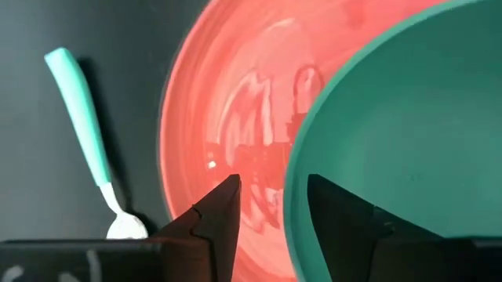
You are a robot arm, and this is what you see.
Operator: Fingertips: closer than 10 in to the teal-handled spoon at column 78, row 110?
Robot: Yes.
